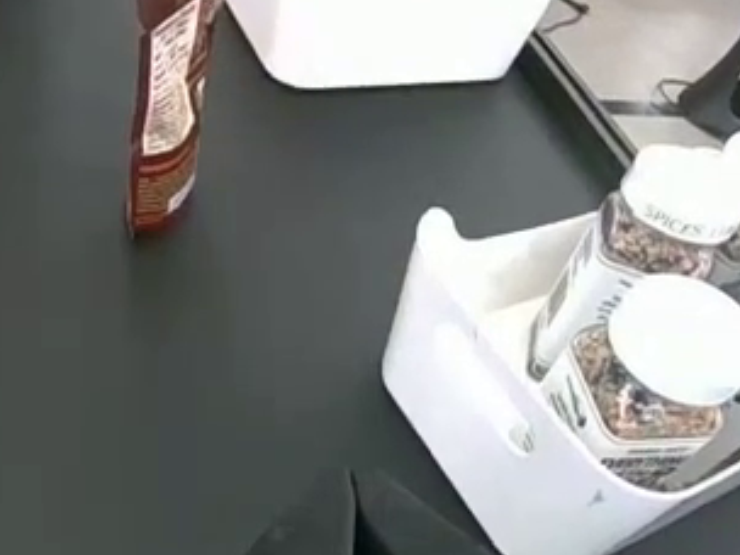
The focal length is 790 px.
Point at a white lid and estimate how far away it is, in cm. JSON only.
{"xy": [690, 346], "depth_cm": 24.3}
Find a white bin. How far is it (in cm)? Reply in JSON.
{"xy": [359, 20], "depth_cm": 46.1}
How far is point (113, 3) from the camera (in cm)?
50.9
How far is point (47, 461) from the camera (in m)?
0.300
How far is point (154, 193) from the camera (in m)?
0.369
